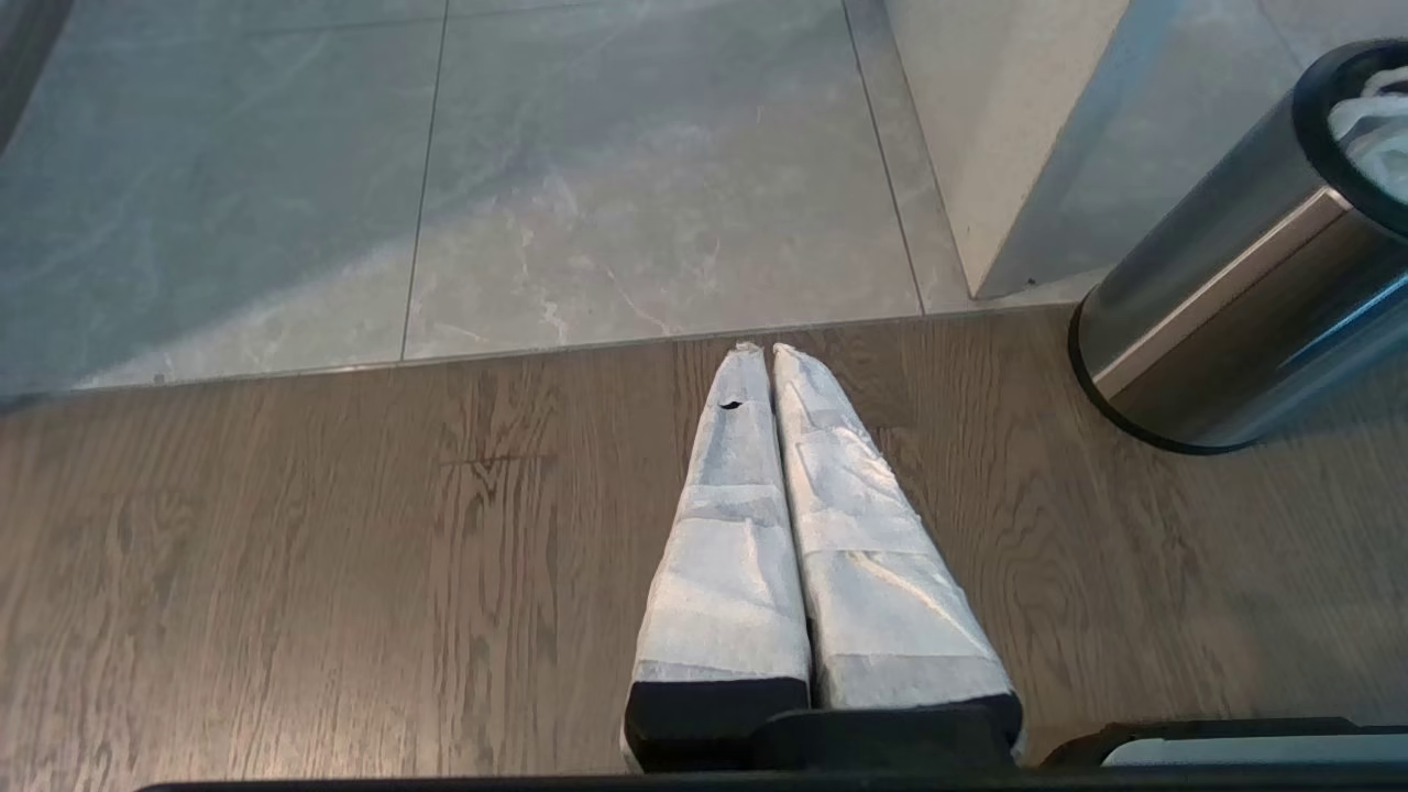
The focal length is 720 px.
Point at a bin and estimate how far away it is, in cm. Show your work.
Location: (1243, 320)
Endpoints: (1204, 177), (1384, 352)
Size in pixels = √((1384 − 1204)² + (352 − 177)²) = 251 px
True size ≈ 19.7 cm
Depth = focal length × true size ÷ size in pixels = 720 × 19.7 ÷ 251 = 56.5 cm
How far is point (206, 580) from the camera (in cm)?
71.9
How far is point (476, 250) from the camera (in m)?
0.891
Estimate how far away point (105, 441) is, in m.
0.789
